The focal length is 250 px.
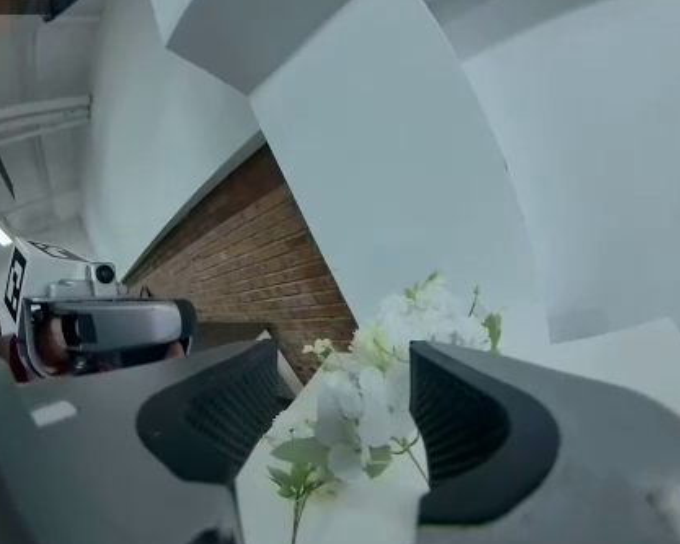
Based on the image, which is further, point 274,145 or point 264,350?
point 274,145

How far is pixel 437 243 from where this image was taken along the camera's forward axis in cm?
37.4

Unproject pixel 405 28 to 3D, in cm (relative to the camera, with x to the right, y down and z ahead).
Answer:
(9.1, -32.9, 22.7)

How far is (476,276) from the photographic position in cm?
36.5

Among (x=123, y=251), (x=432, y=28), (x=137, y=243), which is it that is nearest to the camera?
(x=432, y=28)

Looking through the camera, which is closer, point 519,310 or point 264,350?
point 264,350

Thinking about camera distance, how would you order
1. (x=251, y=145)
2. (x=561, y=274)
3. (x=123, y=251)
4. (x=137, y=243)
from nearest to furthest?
(x=561, y=274) < (x=251, y=145) < (x=137, y=243) < (x=123, y=251)

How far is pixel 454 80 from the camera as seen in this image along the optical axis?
0.786ft

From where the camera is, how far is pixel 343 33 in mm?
267

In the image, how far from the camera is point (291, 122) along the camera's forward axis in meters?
0.400

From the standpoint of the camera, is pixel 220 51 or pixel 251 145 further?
pixel 251 145

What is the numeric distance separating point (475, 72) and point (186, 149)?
32.93 inches

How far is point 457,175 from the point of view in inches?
11.97

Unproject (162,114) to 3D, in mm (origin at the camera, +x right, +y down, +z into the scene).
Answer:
(-650, -538, 646)

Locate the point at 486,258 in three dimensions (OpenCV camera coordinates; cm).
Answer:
(22.6, -1.6, 34.2)

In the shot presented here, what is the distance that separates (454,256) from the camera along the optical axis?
14.56 inches

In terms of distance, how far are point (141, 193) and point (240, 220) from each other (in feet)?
2.122

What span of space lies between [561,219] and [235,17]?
2.265ft

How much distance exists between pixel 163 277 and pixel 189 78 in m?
1.597

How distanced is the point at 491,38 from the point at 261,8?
1.329 feet

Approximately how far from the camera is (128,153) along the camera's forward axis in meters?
0.900

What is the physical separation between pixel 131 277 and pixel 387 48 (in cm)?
329.7

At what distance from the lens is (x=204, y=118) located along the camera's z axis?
56.0cm
